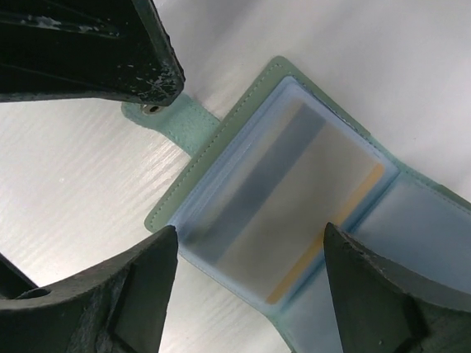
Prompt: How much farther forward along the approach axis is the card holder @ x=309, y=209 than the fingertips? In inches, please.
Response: Around 0.3 in.

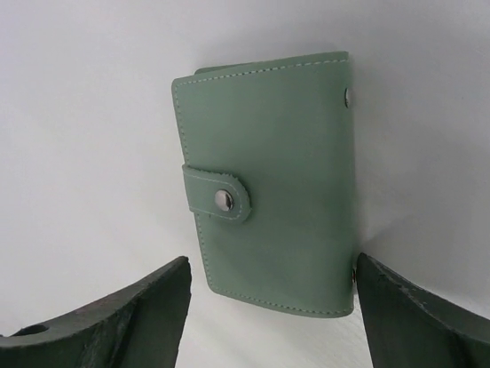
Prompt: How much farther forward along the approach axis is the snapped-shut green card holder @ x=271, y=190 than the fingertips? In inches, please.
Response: Around 0.7 in.

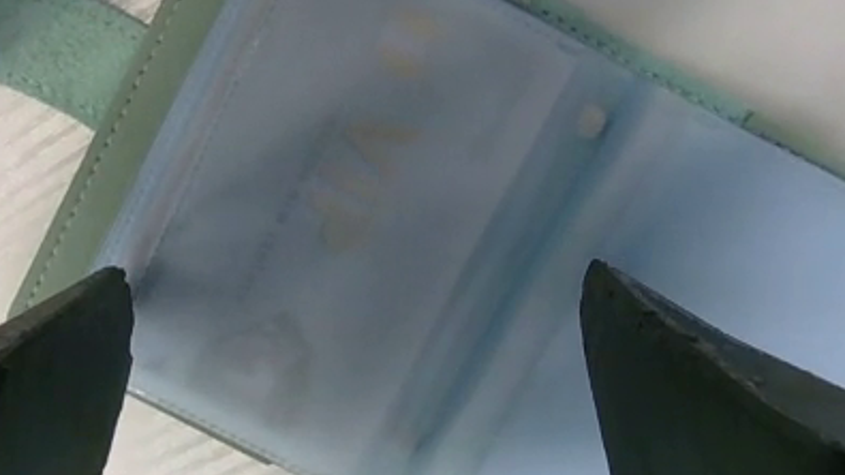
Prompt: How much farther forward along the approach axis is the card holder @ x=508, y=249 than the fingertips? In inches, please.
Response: Around 0.3 in.

